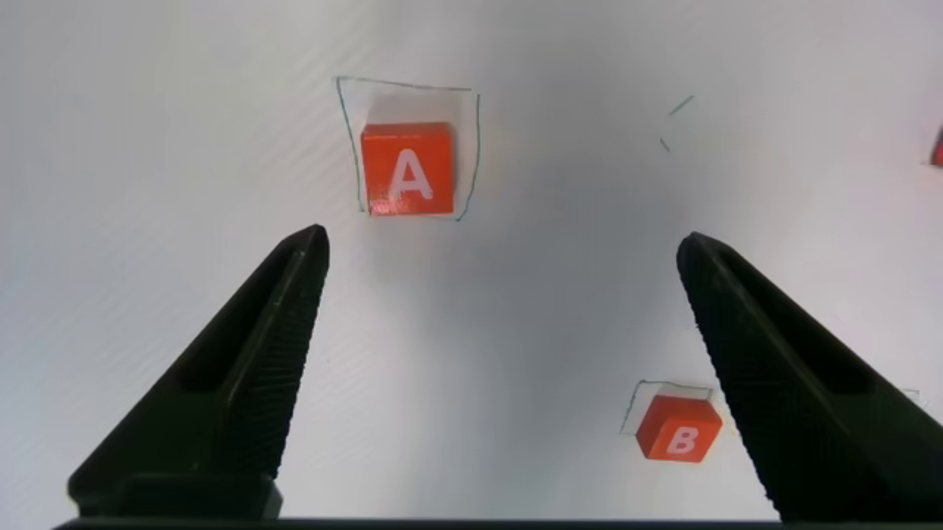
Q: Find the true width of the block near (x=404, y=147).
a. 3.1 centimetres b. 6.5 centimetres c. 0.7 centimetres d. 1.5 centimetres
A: a. 3.1 centimetres
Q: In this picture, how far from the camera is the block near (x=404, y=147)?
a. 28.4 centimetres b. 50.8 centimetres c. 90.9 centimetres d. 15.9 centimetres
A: d. 15.9 centimetres
